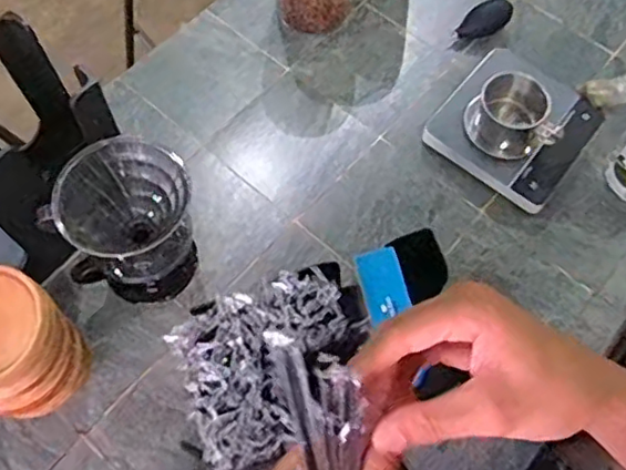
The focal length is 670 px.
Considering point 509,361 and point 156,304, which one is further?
point 156,304

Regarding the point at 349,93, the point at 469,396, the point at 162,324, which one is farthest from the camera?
the point at 349,93

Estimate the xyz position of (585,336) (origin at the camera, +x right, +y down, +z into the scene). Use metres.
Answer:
(0.286, 0.106, 0.702)

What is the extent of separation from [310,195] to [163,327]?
21.5 cm

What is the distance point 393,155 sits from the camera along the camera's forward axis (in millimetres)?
791

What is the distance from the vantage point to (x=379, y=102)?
2.692ft

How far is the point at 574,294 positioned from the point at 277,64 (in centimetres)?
44.6

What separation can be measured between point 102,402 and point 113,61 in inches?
68.29

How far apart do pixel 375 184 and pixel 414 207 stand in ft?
0.178

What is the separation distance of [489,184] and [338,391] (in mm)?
482

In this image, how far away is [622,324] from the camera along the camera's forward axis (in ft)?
2.308

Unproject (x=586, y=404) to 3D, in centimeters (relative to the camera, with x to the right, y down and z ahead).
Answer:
(14.7, 9.0, 36.1)

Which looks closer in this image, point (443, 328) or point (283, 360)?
point (443, 328)

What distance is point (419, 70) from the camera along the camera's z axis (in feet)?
2.743

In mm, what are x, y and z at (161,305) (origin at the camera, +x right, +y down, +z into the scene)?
(-158, 72, 713)

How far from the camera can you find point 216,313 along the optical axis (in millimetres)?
489

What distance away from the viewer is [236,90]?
822 mm

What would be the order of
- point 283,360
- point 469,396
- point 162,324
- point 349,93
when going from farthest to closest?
point 349,93 > point 162,324 > point 283,360 > point 469,396

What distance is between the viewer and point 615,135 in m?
0.791

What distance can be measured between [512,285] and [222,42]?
1.544 feet

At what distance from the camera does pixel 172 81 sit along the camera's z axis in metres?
0.834

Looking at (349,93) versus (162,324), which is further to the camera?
(349,93)

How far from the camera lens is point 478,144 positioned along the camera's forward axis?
75.6cm
